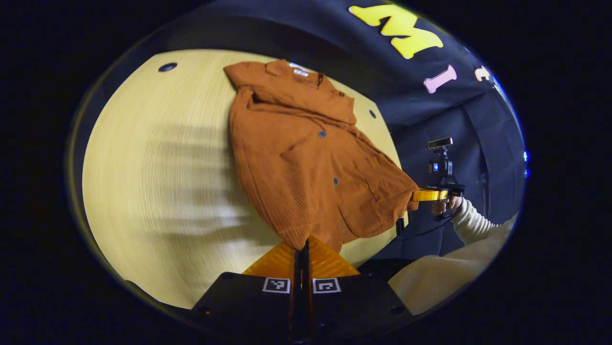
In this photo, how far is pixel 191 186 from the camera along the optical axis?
163 millimetres

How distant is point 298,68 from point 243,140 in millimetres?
332

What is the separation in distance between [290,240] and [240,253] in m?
0.113

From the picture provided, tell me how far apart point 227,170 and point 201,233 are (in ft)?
0.351

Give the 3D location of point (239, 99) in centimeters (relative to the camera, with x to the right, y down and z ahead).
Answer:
(-11.1, -14.7, 21.2)

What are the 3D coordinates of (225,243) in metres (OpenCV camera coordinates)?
(-0.107, 0.104, 0.169)

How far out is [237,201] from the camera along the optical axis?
0.645ft

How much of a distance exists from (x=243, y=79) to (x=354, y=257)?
0.483m

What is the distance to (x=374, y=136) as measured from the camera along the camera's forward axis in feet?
1.665

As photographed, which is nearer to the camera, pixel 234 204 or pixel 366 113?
pixel 234 204

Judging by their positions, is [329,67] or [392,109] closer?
[329,67]

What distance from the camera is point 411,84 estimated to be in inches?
17.02

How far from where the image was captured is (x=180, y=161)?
6.28 inches

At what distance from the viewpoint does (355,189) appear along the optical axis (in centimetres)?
30.4

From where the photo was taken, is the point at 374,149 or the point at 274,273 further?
the point at 374,149

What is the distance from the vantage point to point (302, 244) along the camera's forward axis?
11.9cm

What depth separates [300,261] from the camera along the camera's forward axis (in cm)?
9.5
